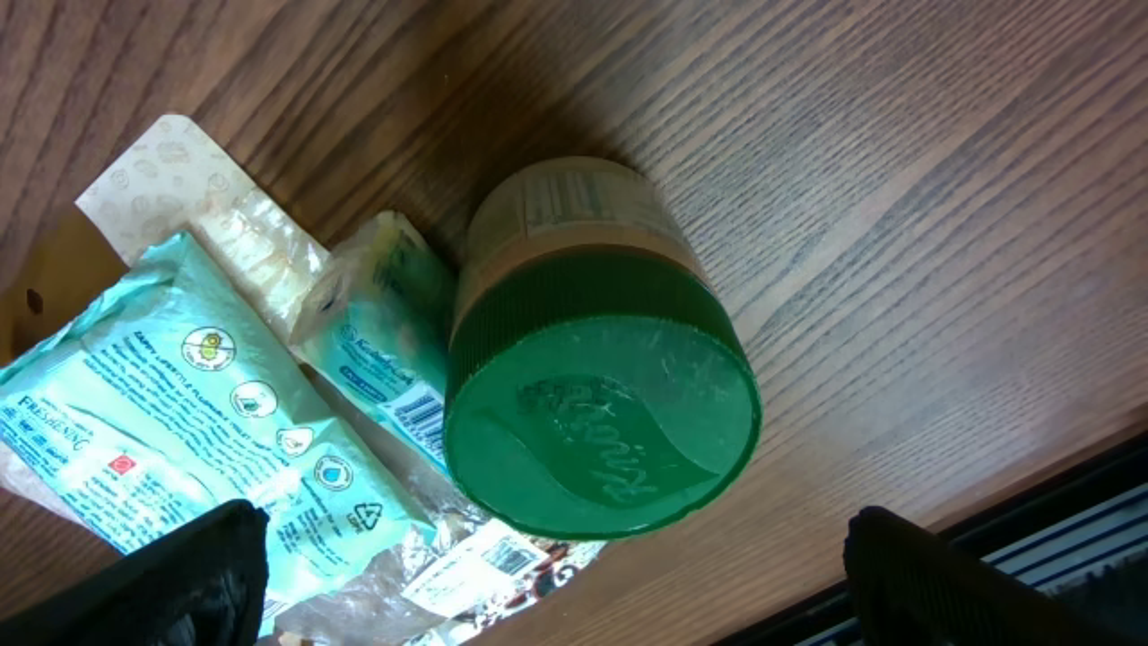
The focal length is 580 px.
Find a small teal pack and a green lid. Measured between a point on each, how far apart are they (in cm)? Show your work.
Small teal pack: at (169, 420), depth ≈ 16.7 cm
Green lid: at (603, 404), depth ≈ 11.4 cm
Offset in the image plane ≈ 12.3 cm
Depth offset = 16.7 - 11.4 = 5.3 cm
Total distance = √(offset in the image plane² + depth offset²) = √(12.3² + 5.3²) = 13.4 cm
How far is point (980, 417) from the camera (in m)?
0.250
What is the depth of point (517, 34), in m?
0.151
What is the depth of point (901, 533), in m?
0.083
